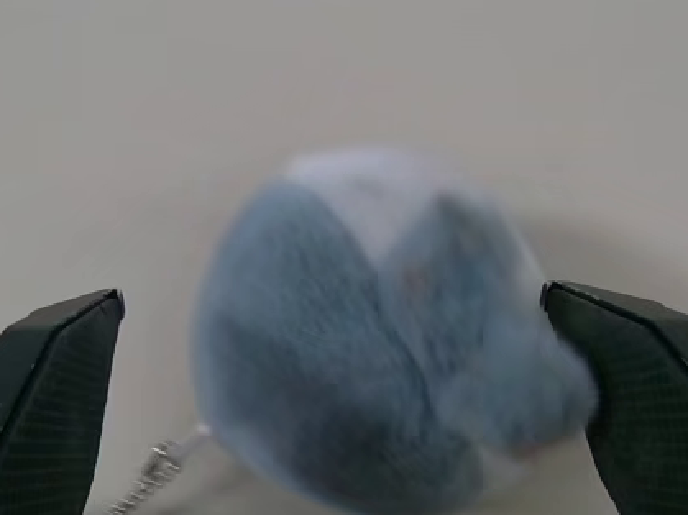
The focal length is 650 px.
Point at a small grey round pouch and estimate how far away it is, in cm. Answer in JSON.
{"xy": [378, 337], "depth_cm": 9.4}
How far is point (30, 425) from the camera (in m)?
0.068
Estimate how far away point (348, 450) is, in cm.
9.6
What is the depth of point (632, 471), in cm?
8.1
